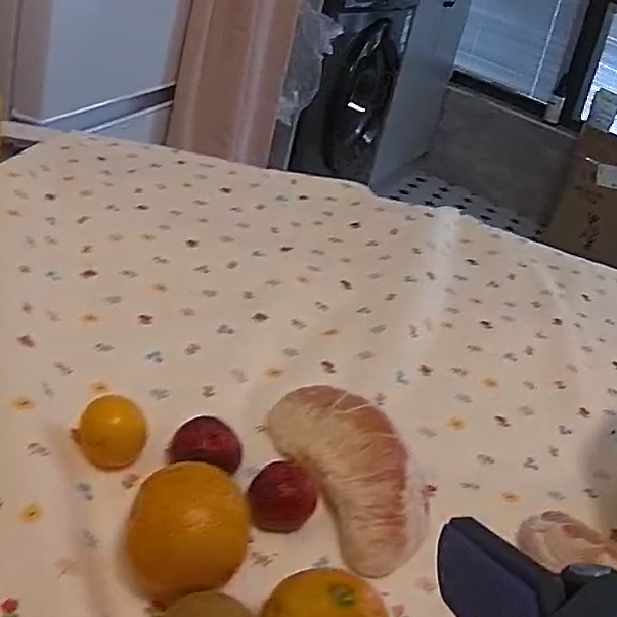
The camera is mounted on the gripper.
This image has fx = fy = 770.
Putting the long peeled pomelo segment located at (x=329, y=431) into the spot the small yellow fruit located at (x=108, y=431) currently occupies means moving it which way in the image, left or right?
left
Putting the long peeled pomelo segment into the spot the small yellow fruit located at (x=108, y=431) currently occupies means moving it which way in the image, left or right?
left
